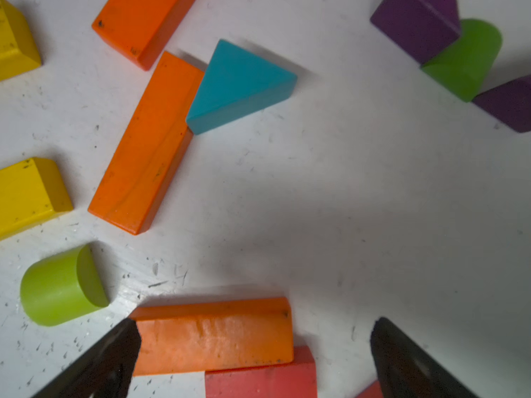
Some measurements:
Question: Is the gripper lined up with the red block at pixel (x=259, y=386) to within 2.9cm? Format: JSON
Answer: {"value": false}

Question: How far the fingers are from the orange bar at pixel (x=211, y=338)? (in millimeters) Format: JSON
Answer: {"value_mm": 46}

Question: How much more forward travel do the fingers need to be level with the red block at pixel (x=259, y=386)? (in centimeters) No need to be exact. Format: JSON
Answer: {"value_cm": 1}

